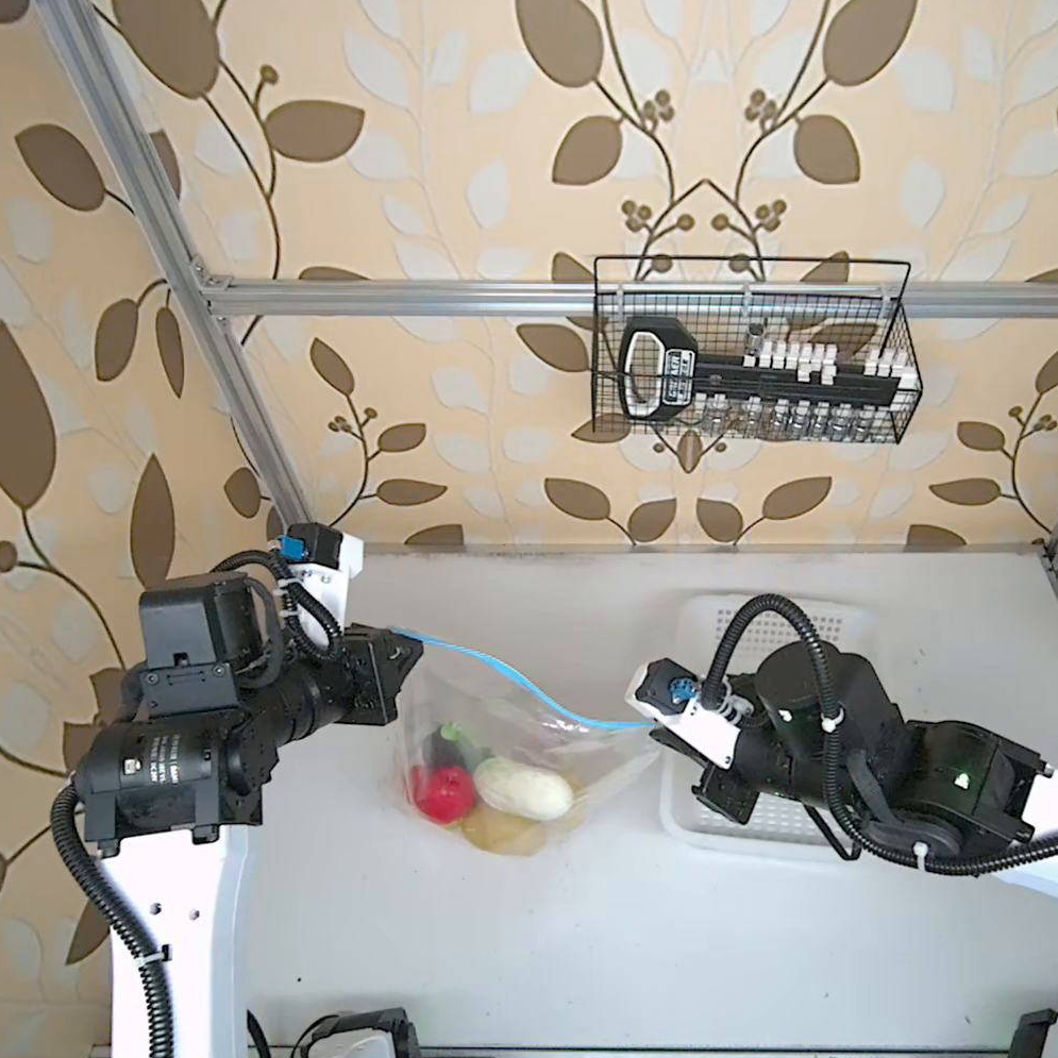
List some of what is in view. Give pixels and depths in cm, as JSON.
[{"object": "black white tool in basket", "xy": [661, 378], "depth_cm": 85.7}]
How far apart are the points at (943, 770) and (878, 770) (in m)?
0.037
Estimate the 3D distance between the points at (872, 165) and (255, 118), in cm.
64.6
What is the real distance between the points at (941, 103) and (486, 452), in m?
0.680
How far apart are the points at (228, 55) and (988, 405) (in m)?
0.964
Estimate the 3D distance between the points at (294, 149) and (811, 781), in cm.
83.8
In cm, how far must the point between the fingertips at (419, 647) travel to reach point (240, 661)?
18.8
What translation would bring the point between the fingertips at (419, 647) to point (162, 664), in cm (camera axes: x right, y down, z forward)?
-8.9, 0.5, -20.8
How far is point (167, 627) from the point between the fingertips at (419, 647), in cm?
22.8
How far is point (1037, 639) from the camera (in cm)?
111.6
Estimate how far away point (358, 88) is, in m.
0.786
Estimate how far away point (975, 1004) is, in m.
0.828
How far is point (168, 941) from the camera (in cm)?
38.4
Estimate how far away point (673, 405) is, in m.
0.885
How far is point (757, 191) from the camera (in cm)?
85.4
